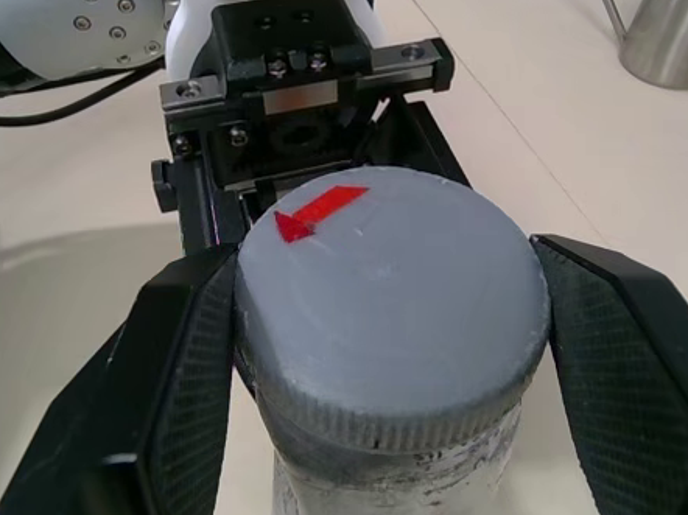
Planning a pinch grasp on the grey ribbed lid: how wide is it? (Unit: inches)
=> 1.8 inches
